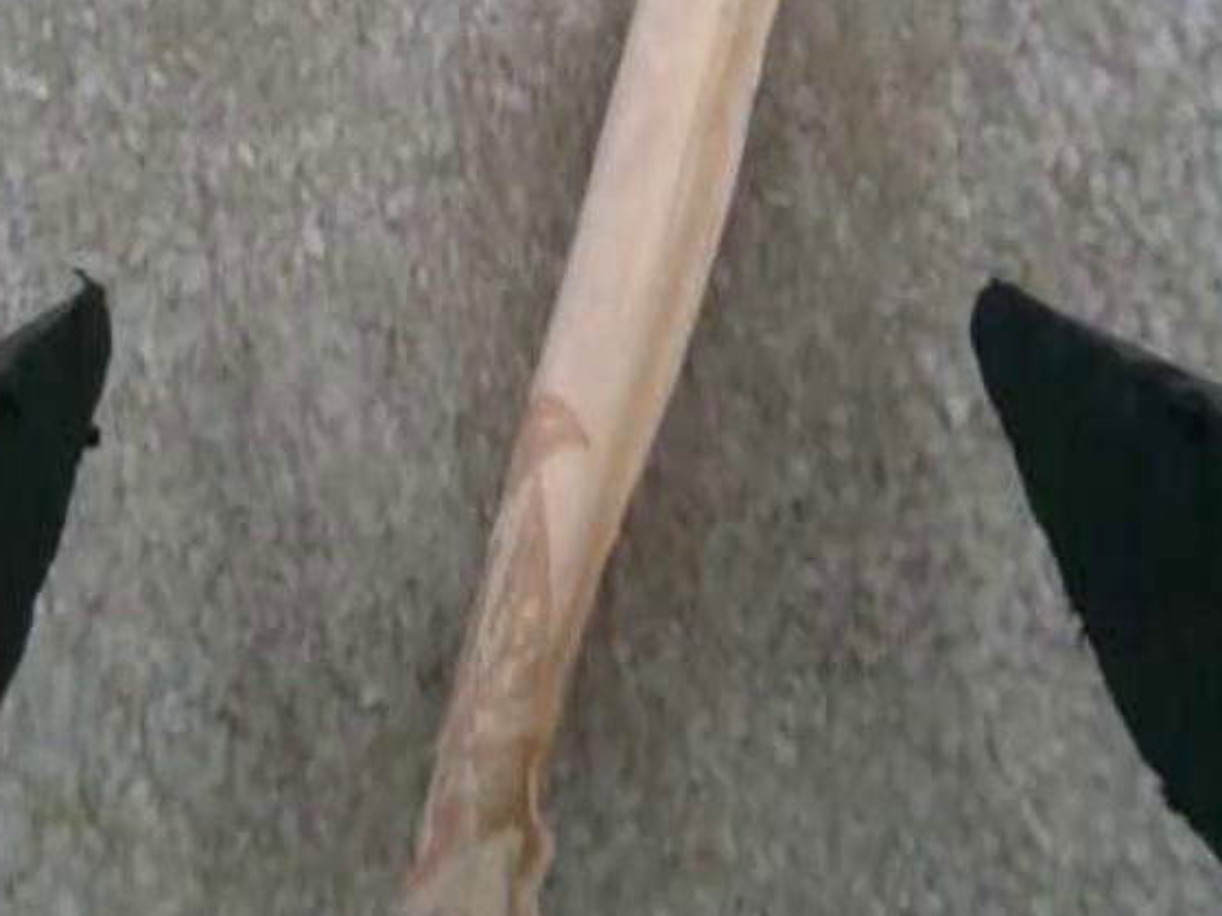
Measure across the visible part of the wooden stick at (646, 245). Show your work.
Actual size ≈ 1.6 cm
Opposite edges: (578, 227), (709, 262)
Size in pixels = √((709 − 578)² + (262 − 227)²) = 136 px
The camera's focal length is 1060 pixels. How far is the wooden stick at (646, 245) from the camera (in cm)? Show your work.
Depth = focal length × actual size / size in pixels = 1060 × 1.6 / 136 = 12.5 cm
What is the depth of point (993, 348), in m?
0.12
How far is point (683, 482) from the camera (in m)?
0.14
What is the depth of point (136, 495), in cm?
14.6
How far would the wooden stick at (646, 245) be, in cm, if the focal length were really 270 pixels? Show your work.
Depth = focal length × actual size / size in pixels = 270 × 1.6 / 136 = 3.2 cm
